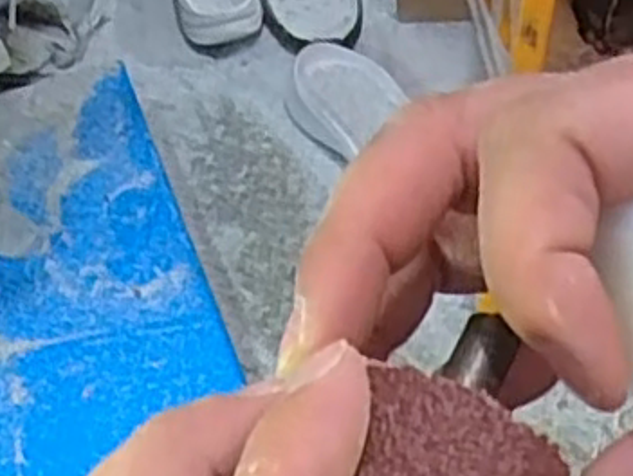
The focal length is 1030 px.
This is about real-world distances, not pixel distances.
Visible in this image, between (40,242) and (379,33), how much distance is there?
442 mm

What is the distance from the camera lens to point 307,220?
0.980 m

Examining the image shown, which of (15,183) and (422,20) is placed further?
(422,20)

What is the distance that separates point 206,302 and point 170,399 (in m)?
0.093

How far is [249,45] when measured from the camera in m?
1.121

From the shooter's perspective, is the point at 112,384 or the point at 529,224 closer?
the point at 529,224

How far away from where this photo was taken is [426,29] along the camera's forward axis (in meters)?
1.122

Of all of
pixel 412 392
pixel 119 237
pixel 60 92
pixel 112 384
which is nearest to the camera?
pixel 412 392

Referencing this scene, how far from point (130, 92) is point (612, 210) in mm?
916

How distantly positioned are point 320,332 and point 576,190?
0.148ft

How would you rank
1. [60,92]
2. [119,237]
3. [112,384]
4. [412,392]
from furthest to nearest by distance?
[60,92] → [119,237] → [112,384] → [412,392]

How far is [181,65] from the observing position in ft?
3.648

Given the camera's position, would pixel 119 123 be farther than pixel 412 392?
Yes

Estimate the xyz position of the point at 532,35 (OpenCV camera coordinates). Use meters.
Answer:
(0.123, -0.116, 0.591)

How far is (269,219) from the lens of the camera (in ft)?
3.233

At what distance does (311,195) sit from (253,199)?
0.184 feet

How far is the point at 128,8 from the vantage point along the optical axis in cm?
117.4

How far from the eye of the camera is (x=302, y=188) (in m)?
1.010

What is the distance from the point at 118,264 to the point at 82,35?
13.46 inches

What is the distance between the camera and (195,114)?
1066 millimetres

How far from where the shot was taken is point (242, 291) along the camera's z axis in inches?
37.00

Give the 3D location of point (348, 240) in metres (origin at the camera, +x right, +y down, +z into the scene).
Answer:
(0.005, 0.000, 0.167)

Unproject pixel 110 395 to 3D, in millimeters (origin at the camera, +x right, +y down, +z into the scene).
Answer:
(-166, 128, 830)
